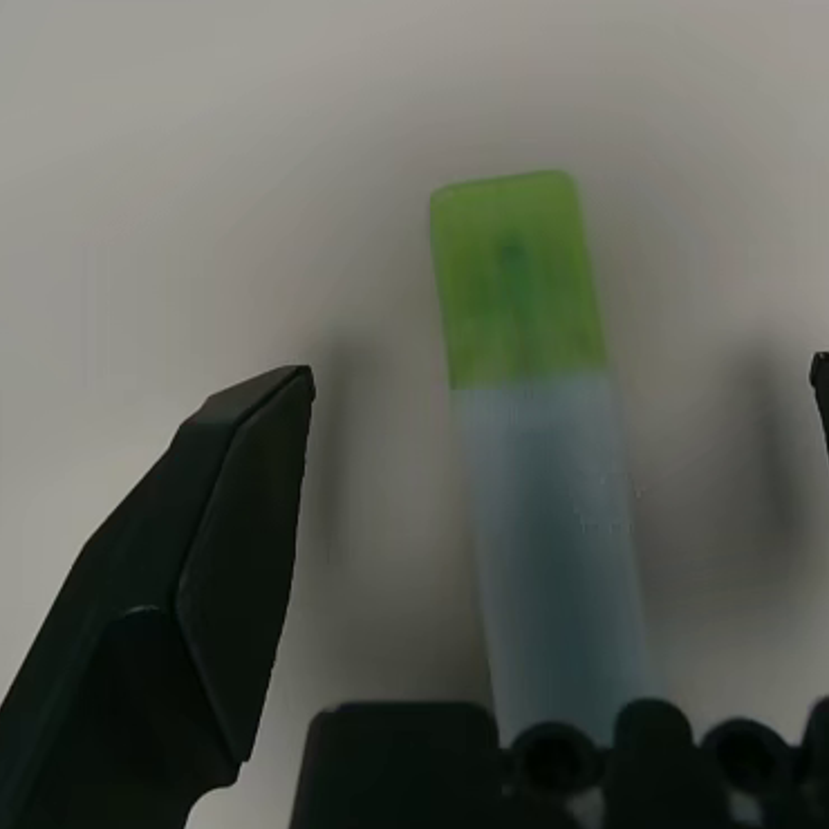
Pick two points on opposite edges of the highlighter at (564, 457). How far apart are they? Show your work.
Physical size ≈ 2.6 cm
Edges: (463, 472), (623, 450)
Size in pixels = √((623 − 463)² + (472 − 450)²) = 162 px
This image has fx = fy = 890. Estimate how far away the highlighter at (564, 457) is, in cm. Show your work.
Distance = focal length × physical size ÷ size in pixels = 890 × 2.6 ÷ 162 = 14.3 cm
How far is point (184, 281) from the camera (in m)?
0.158
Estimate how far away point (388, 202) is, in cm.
15.8
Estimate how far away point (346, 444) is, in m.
0.151
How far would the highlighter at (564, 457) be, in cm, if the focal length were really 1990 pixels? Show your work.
Distance = focal length × physical size ÷ size in pixels = 1990 × 2.6 ÷ 162 = 31.9 cm
